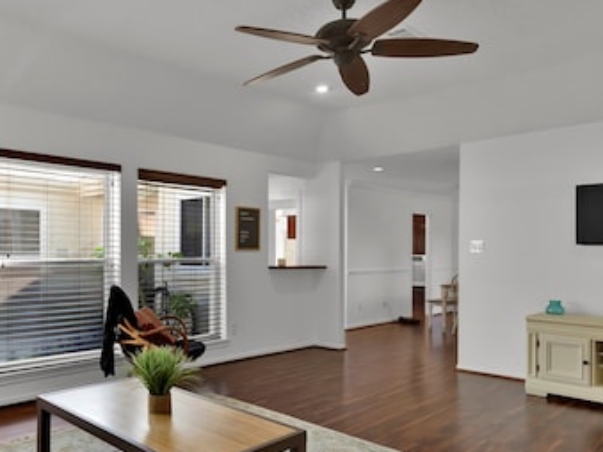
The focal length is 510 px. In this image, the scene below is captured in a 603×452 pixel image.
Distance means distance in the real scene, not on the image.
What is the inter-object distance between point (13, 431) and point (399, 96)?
4.52 metres

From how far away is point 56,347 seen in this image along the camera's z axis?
4192 millimetres

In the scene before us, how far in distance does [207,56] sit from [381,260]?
583 centimetres

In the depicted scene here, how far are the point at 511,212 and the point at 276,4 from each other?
132 inches

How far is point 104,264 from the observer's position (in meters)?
4.58

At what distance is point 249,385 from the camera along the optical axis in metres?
4.72

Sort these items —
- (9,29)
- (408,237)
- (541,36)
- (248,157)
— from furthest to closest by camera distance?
1. (408,237)
2. (248,157)
3. (541,36)
4. (9,29)

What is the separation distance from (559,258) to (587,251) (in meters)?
0.23

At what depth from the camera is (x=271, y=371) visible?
5.32 m

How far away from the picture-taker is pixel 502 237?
5536mm

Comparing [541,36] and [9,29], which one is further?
[541,36]

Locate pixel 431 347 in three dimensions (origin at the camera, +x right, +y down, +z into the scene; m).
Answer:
(1.64, 1.61, 6.97)

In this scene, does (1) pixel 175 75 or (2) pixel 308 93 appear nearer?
(1) pixel 175 75

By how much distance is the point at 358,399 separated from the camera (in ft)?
14.4

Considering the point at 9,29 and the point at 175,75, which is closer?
the point at 9,29

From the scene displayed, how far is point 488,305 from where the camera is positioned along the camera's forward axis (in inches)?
219

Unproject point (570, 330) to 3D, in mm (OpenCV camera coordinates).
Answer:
(2227, 905, 4742)

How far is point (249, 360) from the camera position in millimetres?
5794

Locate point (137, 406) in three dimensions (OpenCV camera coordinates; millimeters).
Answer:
(-799, 879, 2355)

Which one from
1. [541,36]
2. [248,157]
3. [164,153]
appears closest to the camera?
[541,36]

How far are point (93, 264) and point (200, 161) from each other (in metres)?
1.61

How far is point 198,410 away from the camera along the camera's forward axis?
2347 mm

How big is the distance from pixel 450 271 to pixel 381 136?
5.44 meters
